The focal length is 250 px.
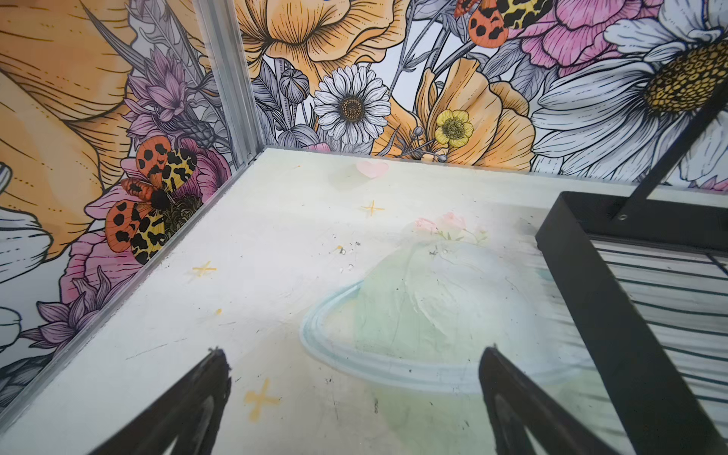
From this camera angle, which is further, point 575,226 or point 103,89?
point 103,89

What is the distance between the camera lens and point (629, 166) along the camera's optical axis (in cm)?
39.6

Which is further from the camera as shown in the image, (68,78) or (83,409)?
(68,78)

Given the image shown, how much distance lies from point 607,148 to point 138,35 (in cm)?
63.2

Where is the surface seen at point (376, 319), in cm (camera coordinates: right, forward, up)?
(1.9, 21.9, -8.0)

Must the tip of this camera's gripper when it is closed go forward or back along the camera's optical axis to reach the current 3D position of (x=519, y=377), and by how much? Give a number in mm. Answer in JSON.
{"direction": "back", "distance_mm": 17}

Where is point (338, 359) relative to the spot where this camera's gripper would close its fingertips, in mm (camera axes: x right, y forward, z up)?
(-12, 101, -49)

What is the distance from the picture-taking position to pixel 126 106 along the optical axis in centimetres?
27.1

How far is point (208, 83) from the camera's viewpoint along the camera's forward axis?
381 millimetres

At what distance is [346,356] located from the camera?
0.644 ft

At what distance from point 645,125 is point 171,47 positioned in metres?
0.643

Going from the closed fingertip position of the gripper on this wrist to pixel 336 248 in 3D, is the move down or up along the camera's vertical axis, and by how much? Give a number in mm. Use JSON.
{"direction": "up", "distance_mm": 21}

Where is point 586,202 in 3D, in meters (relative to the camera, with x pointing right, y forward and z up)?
(0.216, 0.238, 0.015)

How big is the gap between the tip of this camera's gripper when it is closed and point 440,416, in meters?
0.119

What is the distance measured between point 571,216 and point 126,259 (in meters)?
0.450

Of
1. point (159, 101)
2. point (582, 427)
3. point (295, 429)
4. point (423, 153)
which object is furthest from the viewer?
point (423, 153)

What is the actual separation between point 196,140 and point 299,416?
363mm

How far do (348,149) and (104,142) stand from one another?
32.6 centimetres

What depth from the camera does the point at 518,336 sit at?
208mm

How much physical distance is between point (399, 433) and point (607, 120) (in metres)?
0.468

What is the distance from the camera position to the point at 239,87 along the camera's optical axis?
0.414 m

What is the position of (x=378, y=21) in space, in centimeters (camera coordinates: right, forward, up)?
(3.3, 34.8, 25.2)

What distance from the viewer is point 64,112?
222 mm

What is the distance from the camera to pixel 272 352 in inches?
7.81

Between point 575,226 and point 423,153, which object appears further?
point 423,153

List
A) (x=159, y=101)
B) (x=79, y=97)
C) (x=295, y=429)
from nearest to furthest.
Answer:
(x=295, y=429), (x=79, y=97), (x=159, y=101)

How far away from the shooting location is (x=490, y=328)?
0.213 meters
